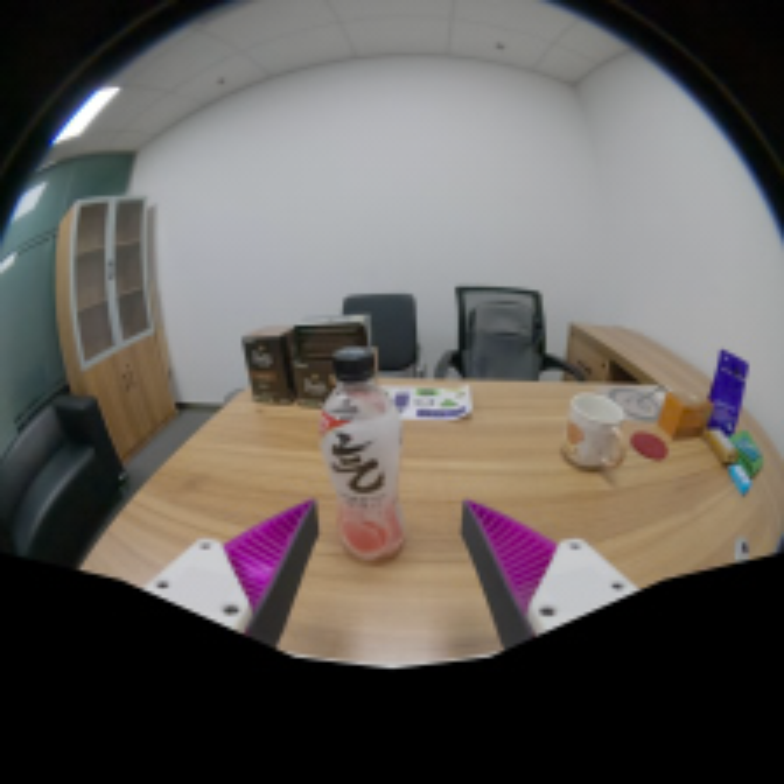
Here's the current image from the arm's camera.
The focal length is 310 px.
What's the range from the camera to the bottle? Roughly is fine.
0.21 meters.

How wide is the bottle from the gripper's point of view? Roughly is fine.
0.05 meters.

